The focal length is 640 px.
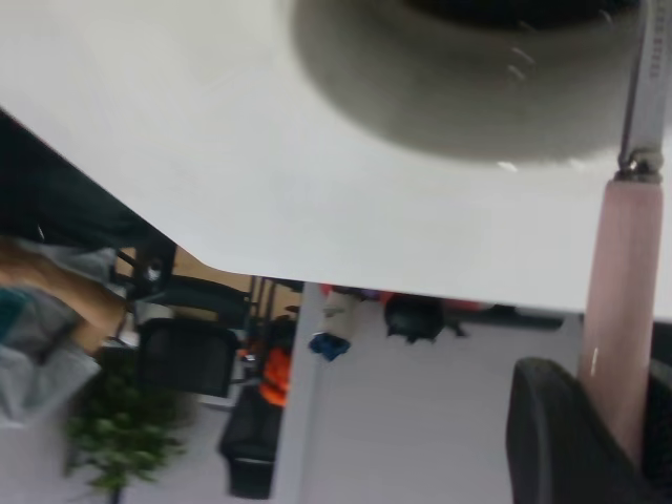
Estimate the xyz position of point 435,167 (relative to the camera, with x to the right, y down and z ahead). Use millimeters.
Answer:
(56, -56, 389)

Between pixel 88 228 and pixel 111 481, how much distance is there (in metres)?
4.028

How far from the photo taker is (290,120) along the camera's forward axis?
365mm

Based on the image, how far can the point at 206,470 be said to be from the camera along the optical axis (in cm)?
464.2

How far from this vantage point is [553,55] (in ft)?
0.853

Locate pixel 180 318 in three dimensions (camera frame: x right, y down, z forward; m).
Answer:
(-0.877, 0.319, 3.469)

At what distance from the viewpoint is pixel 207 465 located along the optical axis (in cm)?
464.9

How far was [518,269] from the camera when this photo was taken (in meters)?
0.539

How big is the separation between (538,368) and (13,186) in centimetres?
138.2

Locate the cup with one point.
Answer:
(473, 96)

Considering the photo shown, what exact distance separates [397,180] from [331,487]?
1.286 metres

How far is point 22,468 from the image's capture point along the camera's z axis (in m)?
4.332

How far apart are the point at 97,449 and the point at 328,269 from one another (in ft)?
15.836

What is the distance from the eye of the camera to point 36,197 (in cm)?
134.1

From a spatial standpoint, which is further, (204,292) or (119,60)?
(204,292)

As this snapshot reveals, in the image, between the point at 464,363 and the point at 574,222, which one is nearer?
the point at 574,222

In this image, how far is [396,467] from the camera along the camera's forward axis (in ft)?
4.986

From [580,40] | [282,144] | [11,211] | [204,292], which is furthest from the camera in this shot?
[204,292]
